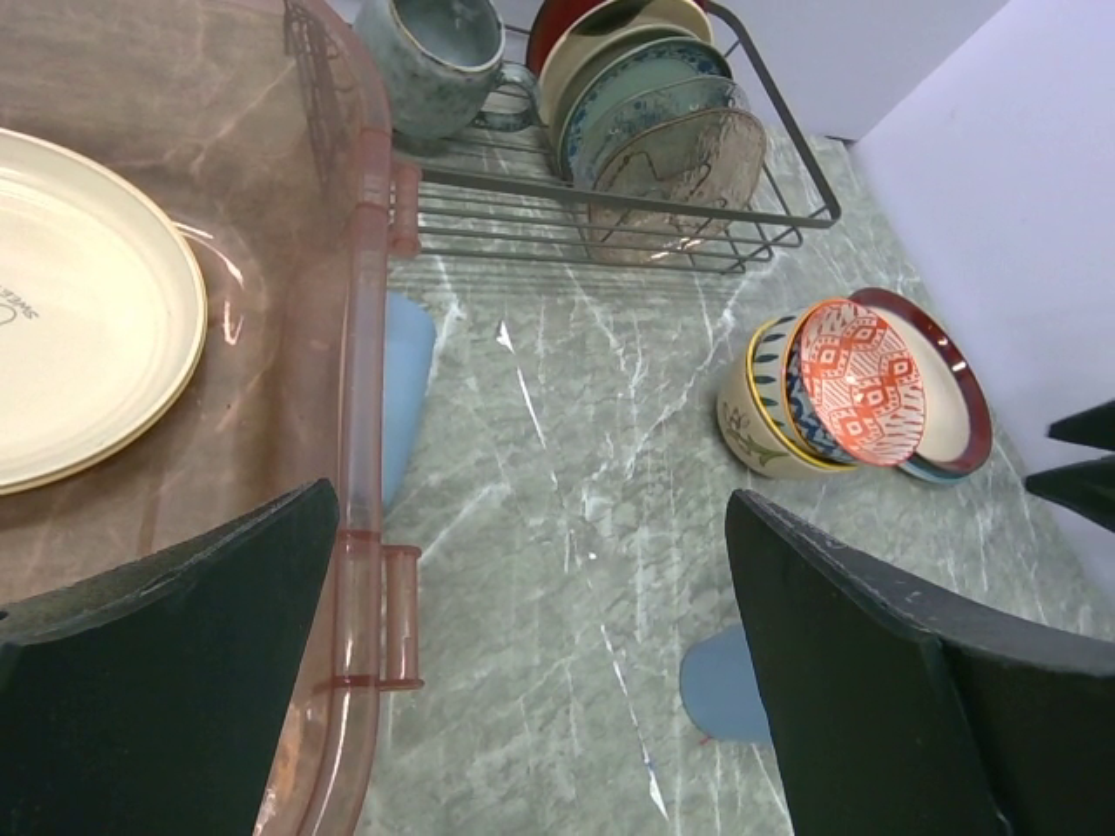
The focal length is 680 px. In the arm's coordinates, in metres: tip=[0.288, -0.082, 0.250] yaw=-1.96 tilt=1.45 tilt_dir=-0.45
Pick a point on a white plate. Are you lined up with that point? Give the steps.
White plate: pixel (101, 288)
Where the gripper would land, going straight down: (412, 607)
Error right in the picture ≈ -0.151 m
Error up in the picture ≈ 0.173 m
Picture right, in the arm's axes = (cos(yaw), sin(yaw)) = (cos(-1.96), sin(-1.96)) = (-0.379, -0.925)
Picture up, in the arm's axes = (-sin(yaw), cos(yaw)) = (0.925, -0.379)
Move = error right × picture right + error up × picture up = -0.151 × (-0.379, -0.925) + 0.173 × (0.925, -0.379) = (0.217, 0.074) m
Goal = tip + move = (0.288, -0.082) + (0.217, 0.074) = (0.505, -0.008) m
Length of the move = √(0.217² + 0.074²) = 0.229 m
Lined up (within 0.02 m)? 0.229 ≥ 0.02, so no
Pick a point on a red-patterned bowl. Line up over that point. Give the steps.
Red-patterned bowl: pixel (861, 375)
Where the gripper would land, going straight down: (412, 607)
Error right in the picture ≈ 0.329 m
Error up in the picture ≈ 0.238 m
Picture right, in the arm's axes = (cos(yaw), sin(yaw)) = (cos(-1.96), sin(-1.96)) = (-0.379, -0.925)
Picture up, in the arm's axes = (-sin(yaw), cos(yaw)) = (0.925, -0.379)
Move = error right × picture right + error up × picture up = 0.329 × (-0.379, -0.925) + 0.238 × (0.925, -0.379) = (0.095, -0.395) m
Goal = tip + move = (0.288, -0.082) + (0.095, -0.395) = (0.383, -0.477) m
Length of the move = √(0.095² + (-0.395)²) = 0.406 m
Already lined up (within 0.02 m)? 0.406 ≥ 0.02, so no
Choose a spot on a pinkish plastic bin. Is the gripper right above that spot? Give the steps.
Pinkish plastic bin: pixel (237, 108)
Where the gripper would land, going straight down: (412, 607)
Error right in the picture ≈ -0.130 m
Error up in the picture ≈ 0.353 m
Picture right, in the arm's axes = (cos(yaw), sin(yaw)) = (cos(-1.96), sin(-1.96)) = (-0.379, -0.925)
Picture up, in the arm's axes = (-sin(yaw), cos(yaw)) = (0.925, -0.379)
Move = error right × picture right + error up × picture up = -0.130 × (-0.379, -0.925) + 0.353 × (0.925, -0.379) = (0.376, -0.014) m
Goal = tip + move = (0.288, -0.082) + (0.376, -0.014) = (0.664, -0.096) m
Length of the move = √(0.376² + (-0.014)²) = 0.376 m
Lined up (within 0.02 m)? 0.376 ≥ 0.02, so no
